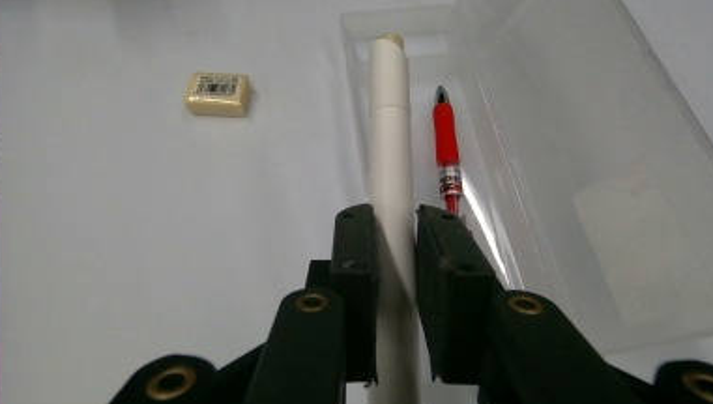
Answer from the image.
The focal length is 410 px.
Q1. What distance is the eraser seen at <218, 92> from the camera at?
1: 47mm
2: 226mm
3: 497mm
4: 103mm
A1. 2

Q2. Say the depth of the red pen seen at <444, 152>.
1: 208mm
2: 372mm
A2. 1

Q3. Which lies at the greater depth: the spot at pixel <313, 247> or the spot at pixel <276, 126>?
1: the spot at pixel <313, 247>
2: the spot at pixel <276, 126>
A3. 2

